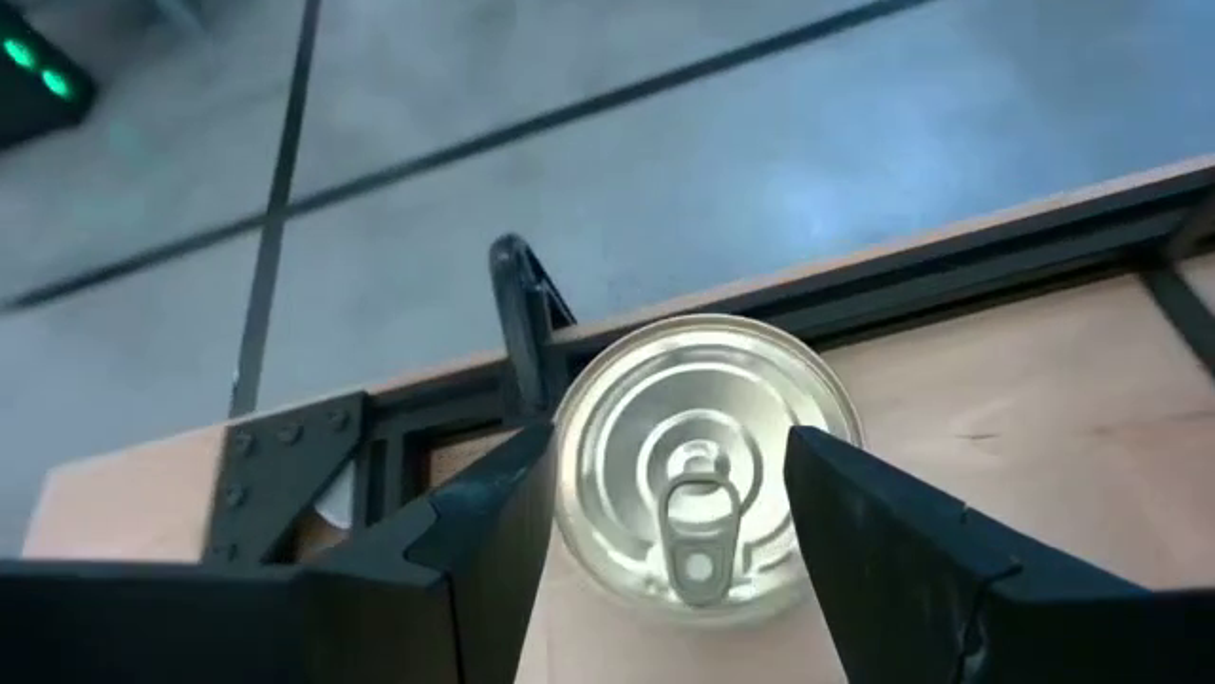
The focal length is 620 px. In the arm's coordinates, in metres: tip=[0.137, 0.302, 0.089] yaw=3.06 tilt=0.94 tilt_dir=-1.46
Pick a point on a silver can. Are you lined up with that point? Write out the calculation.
Silver can: pixel (701, 466)
Going straight down, the gripper lands at: (708, 535)
Offset right in the image ≈ 0.001 m
Offset up in the image ≈ 0.018 m
Image right, in the arm's axes = (cos(yaw), sin(yaw)) = (cos(3.06), sin(3.06)) = (-0.997, 0.082)
Image up, in the arm's axes = (-sin(yaw), cos(yaw)) = (-0.082, -0.997)
Move = offset right × image right + offset up × image up = 0.001 × (-0.997, 0.082) + 0.018 × (-0.082, -0.997) = (-0.002, -0.018) m
New position = tip + move = (0.137, 0.302) + (-0.002, -0.018) = (0.135, 0.284) m
Length of the move = √((-0.002)² + (-0.018)²) = 0.018 m
Lined up (within 0.02 m)? 0.018 < 0.02, so yes
